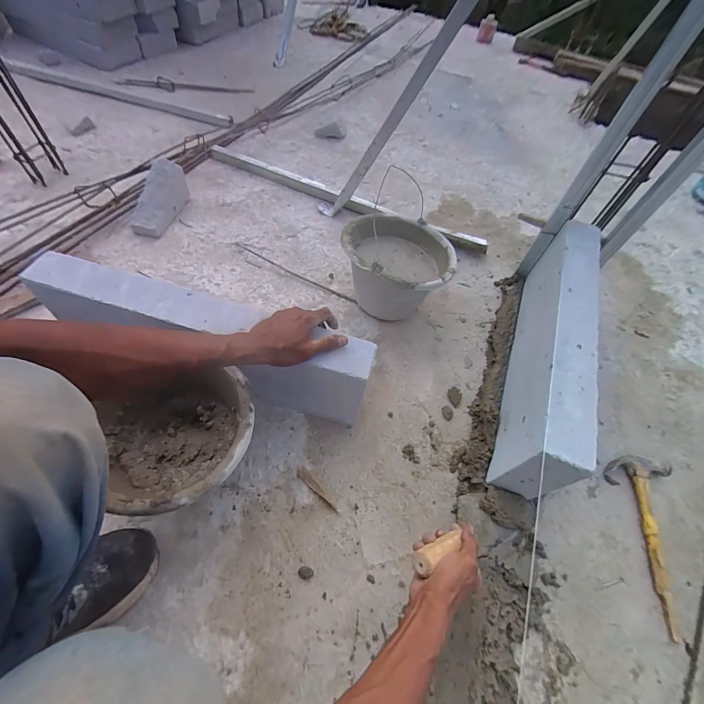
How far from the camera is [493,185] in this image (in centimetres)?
121.5

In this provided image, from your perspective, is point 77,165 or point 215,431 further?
point 77,165

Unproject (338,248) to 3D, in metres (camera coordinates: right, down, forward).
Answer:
(-0.040, -0.297, 0.976)

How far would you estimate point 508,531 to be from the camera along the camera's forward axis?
0.593m

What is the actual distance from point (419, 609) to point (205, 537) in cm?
35.8

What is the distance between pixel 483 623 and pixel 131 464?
590mm

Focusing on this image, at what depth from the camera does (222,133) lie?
1.222 meters

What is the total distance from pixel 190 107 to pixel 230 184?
1.389ft

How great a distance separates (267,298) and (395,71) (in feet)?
4.568

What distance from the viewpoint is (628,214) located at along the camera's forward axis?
0.745 m

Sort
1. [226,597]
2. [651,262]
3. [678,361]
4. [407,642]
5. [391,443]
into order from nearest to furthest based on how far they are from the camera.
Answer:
[407,642], [226,597], [391,443], [678,361], [651,262]

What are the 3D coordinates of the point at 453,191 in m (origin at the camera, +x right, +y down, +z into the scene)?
(0.348, -0.547, 1.168)

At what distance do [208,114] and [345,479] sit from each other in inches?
51.41

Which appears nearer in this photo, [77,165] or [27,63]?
[77,165]

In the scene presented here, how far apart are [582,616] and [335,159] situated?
1.322m

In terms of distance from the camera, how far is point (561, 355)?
0.563 meters

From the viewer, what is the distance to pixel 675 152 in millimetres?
665

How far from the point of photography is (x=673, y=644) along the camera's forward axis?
1.765 ft

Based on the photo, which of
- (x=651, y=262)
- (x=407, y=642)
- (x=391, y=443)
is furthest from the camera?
(x=651, y=262)

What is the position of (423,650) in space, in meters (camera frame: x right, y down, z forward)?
(0.075, 0.315, 0.360)

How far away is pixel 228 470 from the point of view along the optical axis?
478 mm

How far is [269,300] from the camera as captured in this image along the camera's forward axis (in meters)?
0.857

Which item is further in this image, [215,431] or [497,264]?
[497,264]
